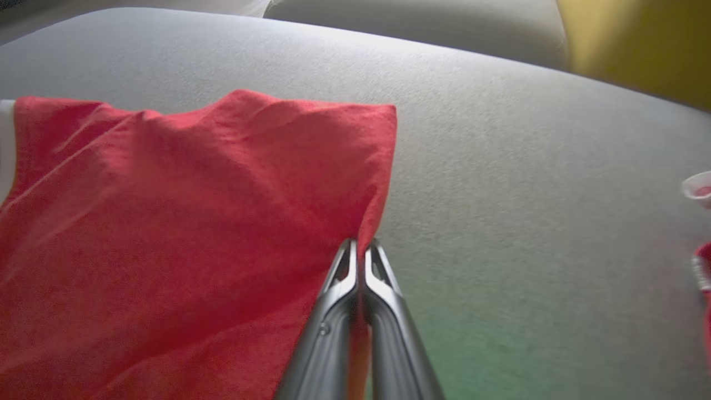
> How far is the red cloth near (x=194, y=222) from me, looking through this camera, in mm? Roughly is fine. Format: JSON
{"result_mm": 140}
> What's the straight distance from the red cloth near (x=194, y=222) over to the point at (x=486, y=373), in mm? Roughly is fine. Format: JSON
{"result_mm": 158}
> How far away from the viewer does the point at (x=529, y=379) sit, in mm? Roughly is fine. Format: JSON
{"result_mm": 124}
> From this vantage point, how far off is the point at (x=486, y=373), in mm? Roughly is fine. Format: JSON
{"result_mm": 125}
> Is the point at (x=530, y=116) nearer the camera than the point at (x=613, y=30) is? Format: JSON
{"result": true}
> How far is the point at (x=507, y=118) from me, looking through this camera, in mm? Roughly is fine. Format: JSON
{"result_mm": 250}
